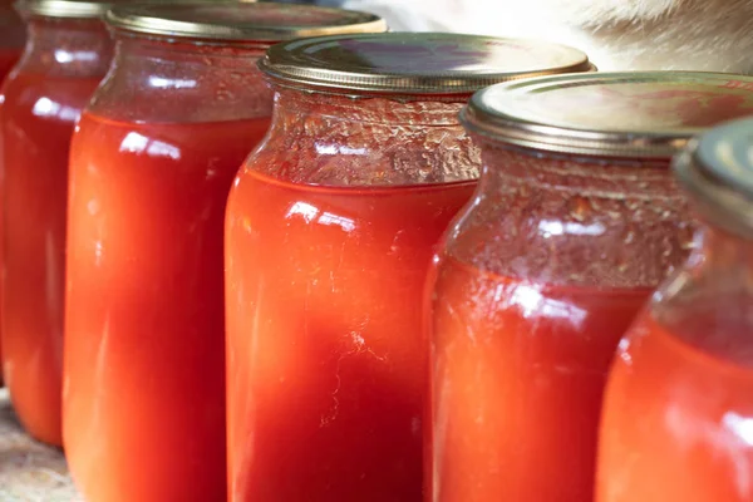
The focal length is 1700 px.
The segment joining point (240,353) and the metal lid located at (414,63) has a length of 0.094 m.
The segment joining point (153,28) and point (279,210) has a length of 0.105 m.
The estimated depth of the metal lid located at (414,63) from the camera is 0.449 m.
